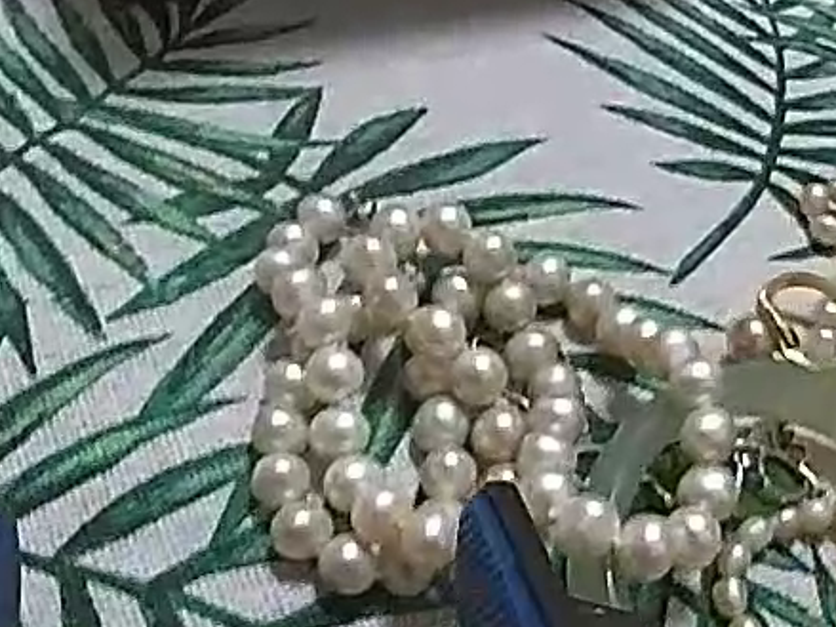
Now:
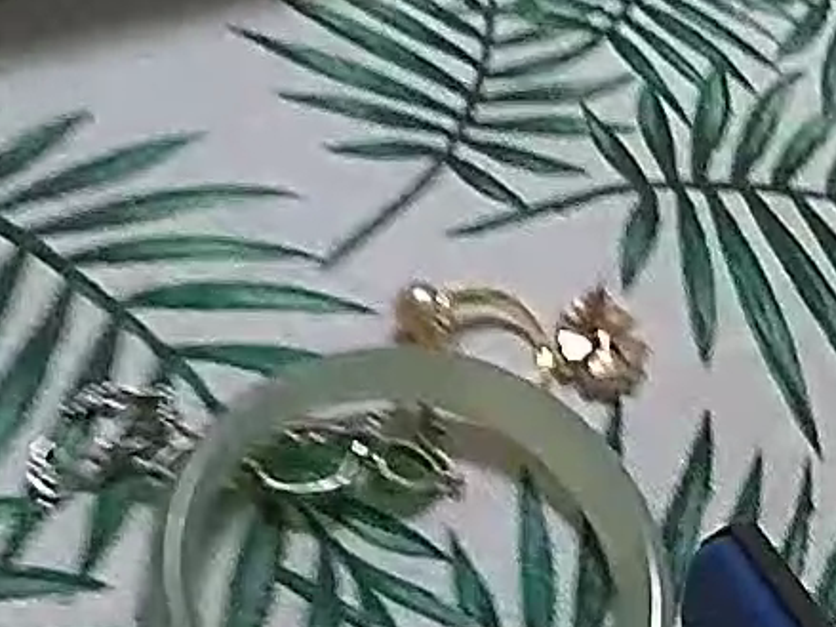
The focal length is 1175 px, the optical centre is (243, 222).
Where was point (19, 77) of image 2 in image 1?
[345, 65]
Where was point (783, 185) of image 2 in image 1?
out of view
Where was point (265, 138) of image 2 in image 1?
[600, 149]
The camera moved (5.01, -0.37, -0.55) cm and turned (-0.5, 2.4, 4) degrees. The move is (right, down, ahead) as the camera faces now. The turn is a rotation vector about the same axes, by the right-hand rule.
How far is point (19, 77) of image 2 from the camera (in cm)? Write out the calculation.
Match in image 1: (345, 65)
Lens distortion: small
Corrected for the turn = (345, 65) rotated by (0.5, -2.4, -4) degrees = (284, 50)
Parallax in x = 284 − 19 = 265 px
Pixels from centre = 284 − 243 = 41 px
Depth = (focal length × move right − pixels from centre × move ahead) / parallax = (1175 × 5.01 − 41 × (-0.55)) / 265 = (5886.75 − (-22.55)) / 265 = 5909.3 / 265 = 22.3 cm
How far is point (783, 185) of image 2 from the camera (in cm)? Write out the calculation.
Match in image 1: out of view, so can't triangulate
Estimated depth ≈ 21.4 cm
